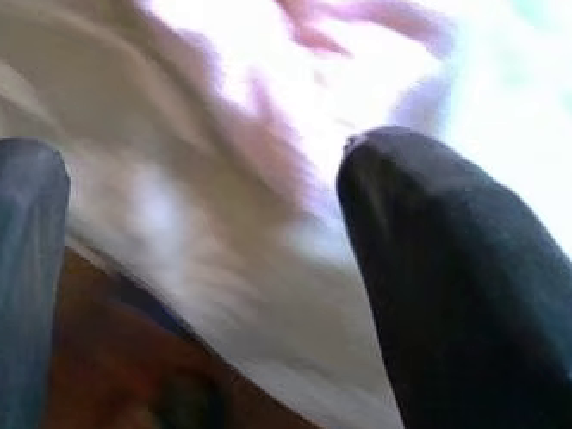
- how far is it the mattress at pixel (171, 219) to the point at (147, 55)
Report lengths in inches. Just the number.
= 2.6
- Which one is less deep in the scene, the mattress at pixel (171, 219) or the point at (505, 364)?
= point at (505, 364)
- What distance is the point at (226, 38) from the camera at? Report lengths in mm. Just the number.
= 236
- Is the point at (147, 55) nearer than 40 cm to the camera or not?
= yes
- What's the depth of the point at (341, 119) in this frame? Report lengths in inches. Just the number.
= 9.7
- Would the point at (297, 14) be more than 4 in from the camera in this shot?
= yes
